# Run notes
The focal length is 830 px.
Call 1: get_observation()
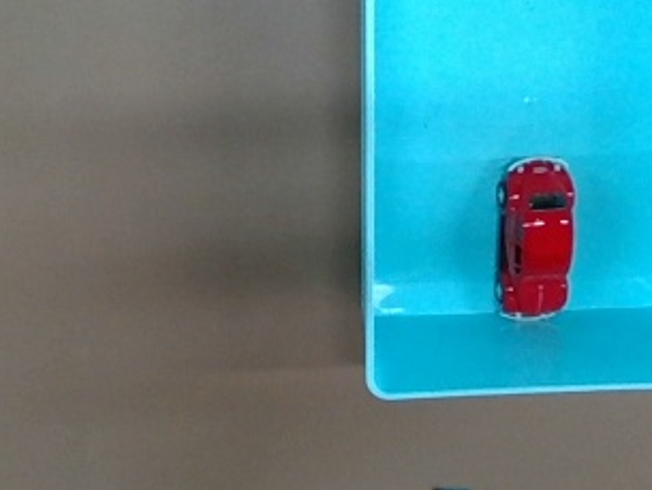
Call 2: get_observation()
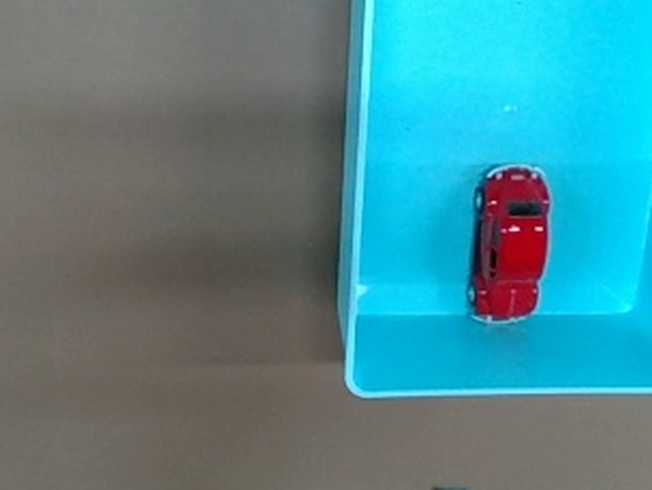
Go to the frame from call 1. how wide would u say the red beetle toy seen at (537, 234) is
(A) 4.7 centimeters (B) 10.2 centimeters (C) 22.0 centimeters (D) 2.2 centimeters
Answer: A
